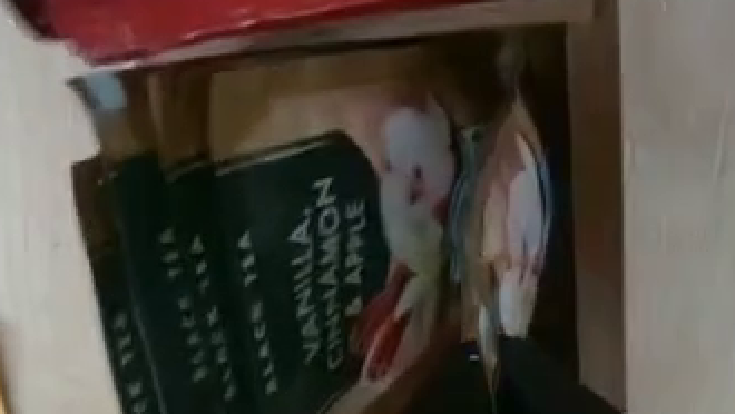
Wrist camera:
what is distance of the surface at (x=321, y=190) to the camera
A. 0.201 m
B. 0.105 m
B
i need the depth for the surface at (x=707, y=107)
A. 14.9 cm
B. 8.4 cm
A
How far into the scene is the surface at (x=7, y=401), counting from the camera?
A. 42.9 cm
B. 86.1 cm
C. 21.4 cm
C
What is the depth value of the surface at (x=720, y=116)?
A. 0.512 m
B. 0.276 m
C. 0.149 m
C
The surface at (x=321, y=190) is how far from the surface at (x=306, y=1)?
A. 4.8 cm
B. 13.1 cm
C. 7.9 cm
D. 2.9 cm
D
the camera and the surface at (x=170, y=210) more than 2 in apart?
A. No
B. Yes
B
